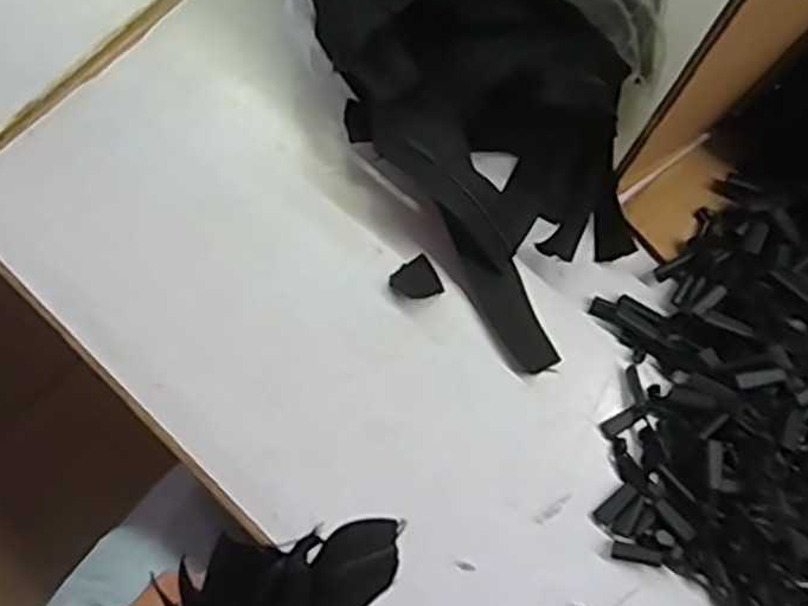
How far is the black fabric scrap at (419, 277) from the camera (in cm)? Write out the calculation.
Edges: (394, 295), (436, 270)
Physical size ≈ 2.6 cm
Size in pixels = √((436 − 394)² + (295 − 270)²) = 49 px
Focal length ≈ 820 px
Depth = focal length × physical size ÷ size in pixels = 820 × 2.6 ÷ 49 = 43.5 cm
